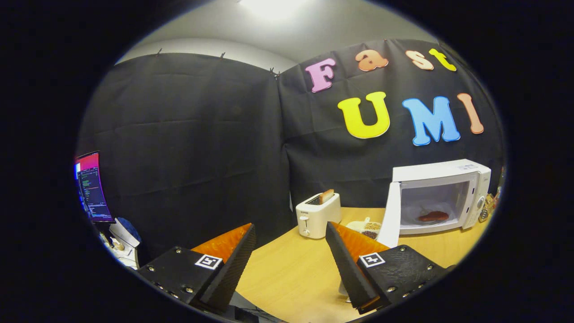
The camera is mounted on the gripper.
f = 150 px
The distance between the lens and the spot at pixel (373, 237) is 0.42 m.
The distance between the lens and the spot at pixel (349, 177) is 0.82 m.
The distance between the lens and the spot at pixel (397, 85) is 0.56 m.
The distance between the lens and the spot at pixel (346, 132) is 0.81 m.
